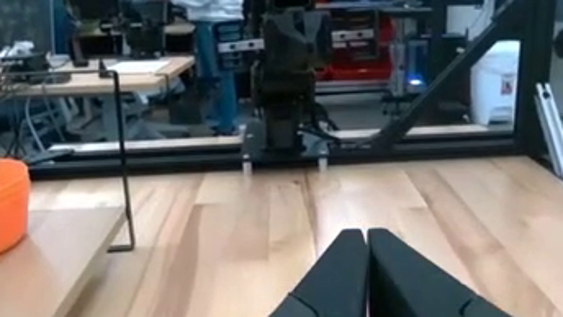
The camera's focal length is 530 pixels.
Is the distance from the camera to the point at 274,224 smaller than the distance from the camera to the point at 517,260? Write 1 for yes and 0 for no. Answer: 0
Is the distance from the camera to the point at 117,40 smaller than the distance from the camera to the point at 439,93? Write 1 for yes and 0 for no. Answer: 0
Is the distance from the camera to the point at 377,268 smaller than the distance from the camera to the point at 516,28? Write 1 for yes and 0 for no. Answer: 1
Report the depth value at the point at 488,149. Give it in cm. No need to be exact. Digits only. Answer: 79
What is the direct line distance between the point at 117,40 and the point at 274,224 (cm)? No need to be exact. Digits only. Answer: 278
